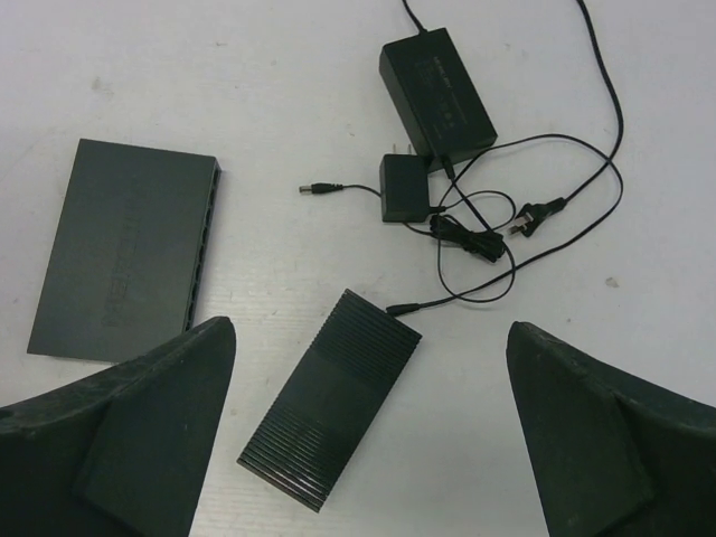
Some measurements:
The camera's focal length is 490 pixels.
Using a camera-centered coordinate system with x forward, y right, z up, where is the small black plug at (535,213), in inches? Answer: (15.4, 4.9, 1.7)
